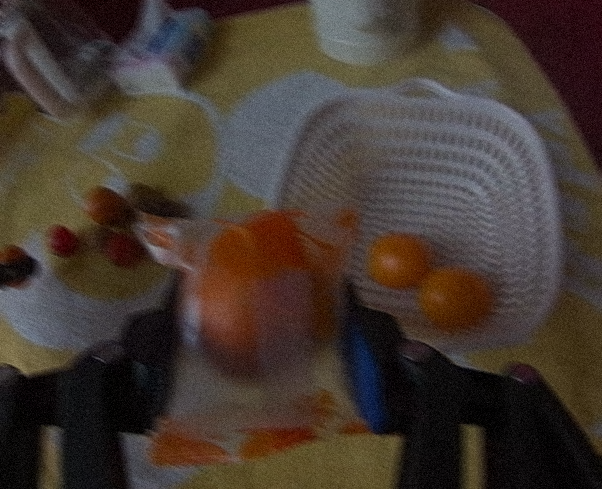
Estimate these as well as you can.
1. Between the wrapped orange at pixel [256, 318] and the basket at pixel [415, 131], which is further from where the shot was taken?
basket
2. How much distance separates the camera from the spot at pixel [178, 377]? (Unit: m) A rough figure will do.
0.09
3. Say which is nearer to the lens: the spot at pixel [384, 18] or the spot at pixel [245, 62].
spot at pixel [384, 18]
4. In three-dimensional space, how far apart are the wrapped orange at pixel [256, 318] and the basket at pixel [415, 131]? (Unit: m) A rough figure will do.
0.21
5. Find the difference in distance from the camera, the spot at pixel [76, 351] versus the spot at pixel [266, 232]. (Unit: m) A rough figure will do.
0.16
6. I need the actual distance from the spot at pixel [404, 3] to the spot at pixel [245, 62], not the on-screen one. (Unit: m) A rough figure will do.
0.20
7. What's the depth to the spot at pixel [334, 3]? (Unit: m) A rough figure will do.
0.30
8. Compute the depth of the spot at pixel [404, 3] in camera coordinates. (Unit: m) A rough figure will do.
0.30
